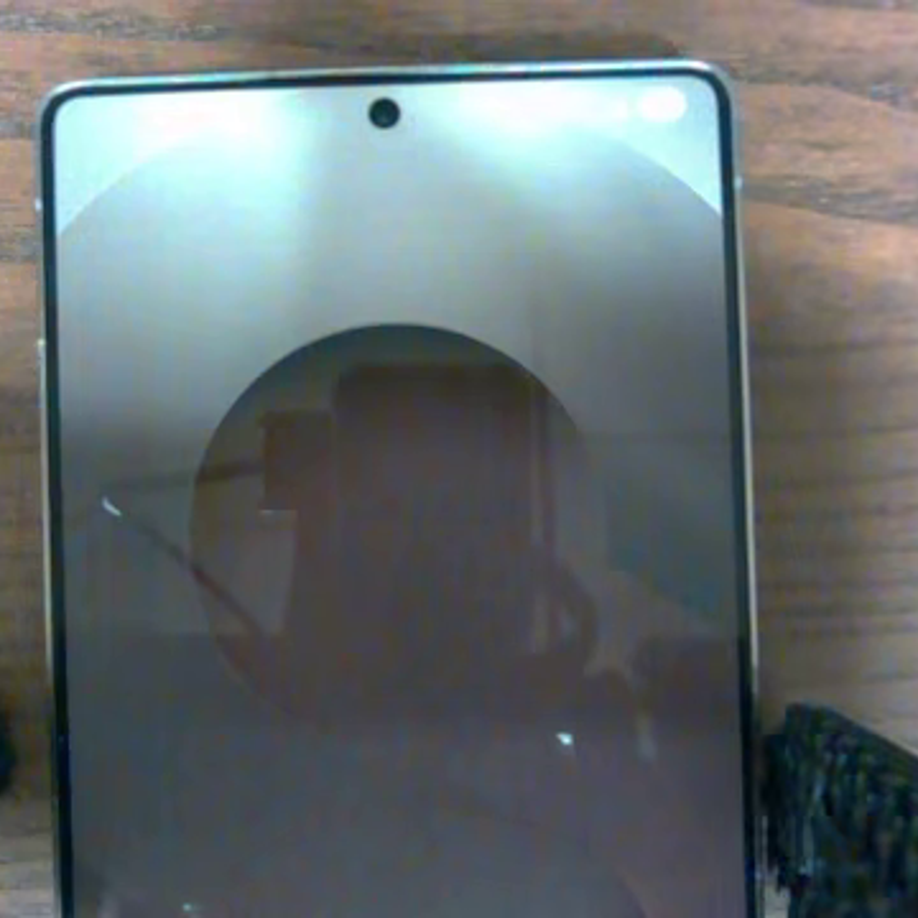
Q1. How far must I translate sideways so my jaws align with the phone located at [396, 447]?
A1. Right: 0.2 centimetres.

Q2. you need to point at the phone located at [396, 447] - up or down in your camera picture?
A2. Up.

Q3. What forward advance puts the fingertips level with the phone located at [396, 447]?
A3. 1.2 centimetres.

